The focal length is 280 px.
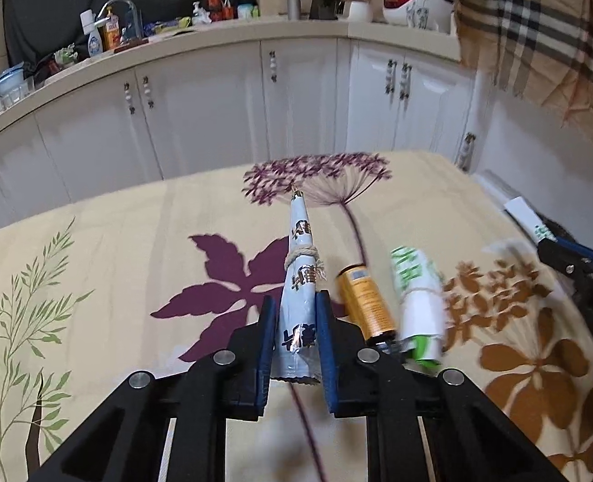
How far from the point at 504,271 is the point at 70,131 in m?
1.18

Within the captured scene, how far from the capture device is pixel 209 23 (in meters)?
1.05

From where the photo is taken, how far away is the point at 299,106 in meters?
0.99

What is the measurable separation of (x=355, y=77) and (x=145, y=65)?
2.501 ft

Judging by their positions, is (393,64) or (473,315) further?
(393,64)

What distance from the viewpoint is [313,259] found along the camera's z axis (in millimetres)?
135

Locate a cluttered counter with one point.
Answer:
(155, 33)

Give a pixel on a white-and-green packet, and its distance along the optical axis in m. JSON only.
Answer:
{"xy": [419, 297], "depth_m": 0.155}

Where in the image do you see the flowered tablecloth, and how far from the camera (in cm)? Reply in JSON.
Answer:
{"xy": [109, 275], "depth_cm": 20.3}

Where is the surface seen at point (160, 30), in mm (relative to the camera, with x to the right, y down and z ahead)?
(-674, -1039, 964)

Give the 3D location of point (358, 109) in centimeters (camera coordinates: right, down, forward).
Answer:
(24.5, -51.8, 99.4)

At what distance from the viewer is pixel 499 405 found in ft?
0.38

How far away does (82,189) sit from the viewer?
0.85 meters

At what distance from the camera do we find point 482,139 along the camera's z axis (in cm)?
52.3

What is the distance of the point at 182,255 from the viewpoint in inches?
8.63

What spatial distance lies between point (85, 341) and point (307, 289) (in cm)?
17.6

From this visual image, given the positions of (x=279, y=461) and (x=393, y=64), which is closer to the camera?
(x=279, y=461)

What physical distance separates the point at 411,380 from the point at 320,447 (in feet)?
0.30

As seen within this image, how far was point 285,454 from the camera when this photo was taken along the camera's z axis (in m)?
0.12

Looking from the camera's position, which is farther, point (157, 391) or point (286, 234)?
point (286, 234)

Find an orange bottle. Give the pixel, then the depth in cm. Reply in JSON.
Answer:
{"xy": [367, 304], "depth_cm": 15.8}
